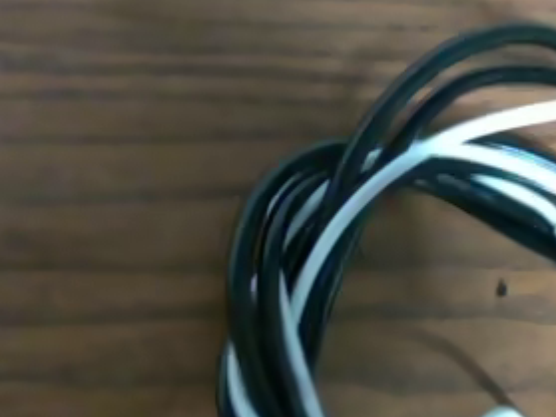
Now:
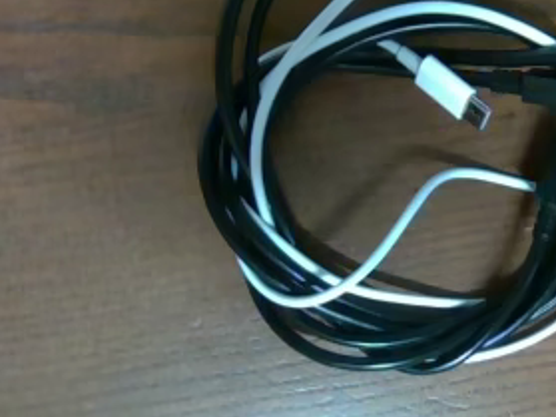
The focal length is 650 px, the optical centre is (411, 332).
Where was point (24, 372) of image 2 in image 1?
out of view
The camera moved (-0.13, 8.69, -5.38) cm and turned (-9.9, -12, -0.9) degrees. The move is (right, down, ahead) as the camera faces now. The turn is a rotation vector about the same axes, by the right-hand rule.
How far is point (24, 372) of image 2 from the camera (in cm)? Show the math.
Match in image 1: out of view, so can't triangulate
Depth by eye ≈ 18.8 cm
